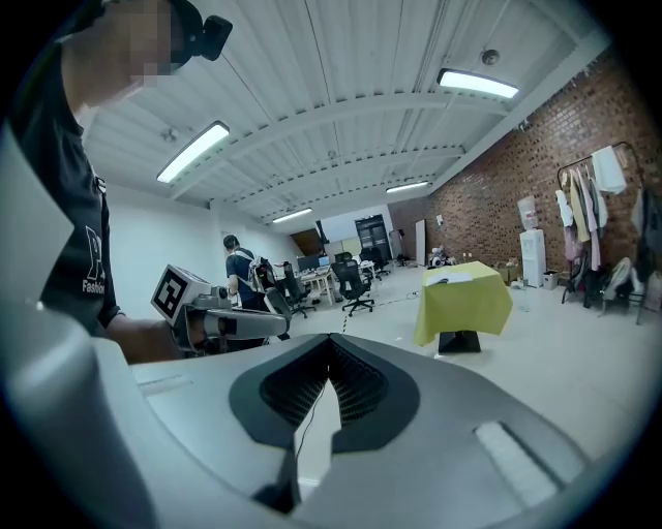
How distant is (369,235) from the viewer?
5.518 m

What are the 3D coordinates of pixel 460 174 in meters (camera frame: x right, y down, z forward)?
(3.093, -2.053, 2.836)

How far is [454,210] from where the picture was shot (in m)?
3.514

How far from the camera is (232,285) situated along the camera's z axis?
148.3 centimetres

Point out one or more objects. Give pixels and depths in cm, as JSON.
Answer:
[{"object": "table", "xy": [465, 302], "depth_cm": 95.1}]

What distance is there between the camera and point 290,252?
5714mm

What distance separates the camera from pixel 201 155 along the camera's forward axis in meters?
1.588

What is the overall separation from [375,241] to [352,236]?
0.916m

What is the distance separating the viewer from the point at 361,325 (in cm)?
225.1

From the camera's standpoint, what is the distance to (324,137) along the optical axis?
2048mm

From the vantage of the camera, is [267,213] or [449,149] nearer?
[449,149]

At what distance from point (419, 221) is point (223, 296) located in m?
6.660

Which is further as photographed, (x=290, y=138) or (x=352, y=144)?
(x=352, y=144)

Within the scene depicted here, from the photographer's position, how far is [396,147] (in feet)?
8.247

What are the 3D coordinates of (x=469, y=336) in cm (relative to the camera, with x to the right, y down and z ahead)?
(136.6, 76.7, 116.4)

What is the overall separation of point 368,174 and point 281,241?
141.02 inches

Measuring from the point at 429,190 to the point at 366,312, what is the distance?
14.950 feet

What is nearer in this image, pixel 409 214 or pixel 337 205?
pixel 337 205
